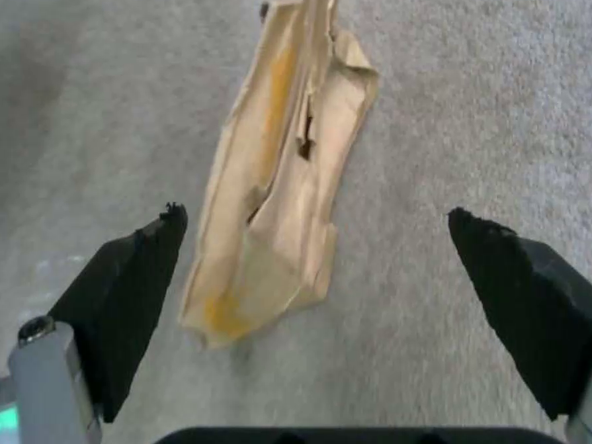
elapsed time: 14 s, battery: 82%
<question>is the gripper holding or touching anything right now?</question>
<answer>no, nothing</answer>
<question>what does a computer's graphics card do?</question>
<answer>it processes and draws the images that show up on the screen.</answer>
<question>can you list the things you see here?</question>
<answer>a crumpled tan piece with yellowish stains, a grey speckled surface, and the gripper's dark fingers.</answer>
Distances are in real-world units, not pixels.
<question>Please give distance of point (69, 386) from point (288, 290). A rough figure will do.</question>
<answer>137 mm.</answer>
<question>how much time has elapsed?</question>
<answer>14 seconds have elapsed.</answer>
<question>how far the point near (278, 190) from point (214, 328)
A rough figure will do.</question>
<answer>72 mm.</answer>
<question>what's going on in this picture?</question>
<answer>a robot gripper with two dark fingers is open over a crumpled tan piece with yellow-orange stains, lying on a grey speckled surface.</answer>
<question>Please report the distance between the lens and point (69, 386). A rough figure will do.</question>
<answer>61 mm.</answer>
